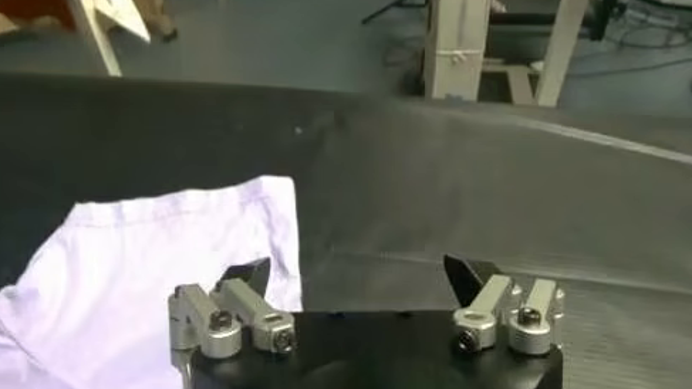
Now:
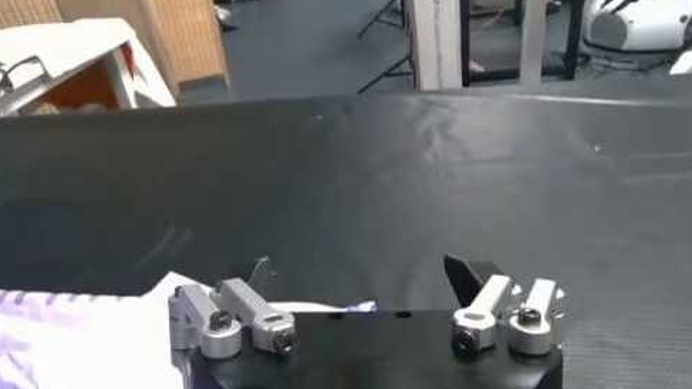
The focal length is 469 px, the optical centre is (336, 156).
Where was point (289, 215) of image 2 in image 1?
hidden
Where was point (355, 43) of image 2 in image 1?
out of view
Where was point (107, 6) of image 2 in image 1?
out of view
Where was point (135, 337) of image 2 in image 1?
out of view
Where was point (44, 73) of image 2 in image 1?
out of view
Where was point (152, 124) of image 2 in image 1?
[63, 106]
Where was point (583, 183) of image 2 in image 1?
out of view
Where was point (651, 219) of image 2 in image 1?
out of view
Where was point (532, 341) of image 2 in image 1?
on the gripper
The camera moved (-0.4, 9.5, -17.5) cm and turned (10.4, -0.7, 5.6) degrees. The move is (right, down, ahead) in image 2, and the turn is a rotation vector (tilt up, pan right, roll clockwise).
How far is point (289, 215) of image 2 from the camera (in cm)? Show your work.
Match in image 1: hidden, so can't triangulate
Depth ~ 39.6 cm
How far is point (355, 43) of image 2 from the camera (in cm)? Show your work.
Match in image 1: out of view, so can't triangulate
Depth ~ 320.8 cm
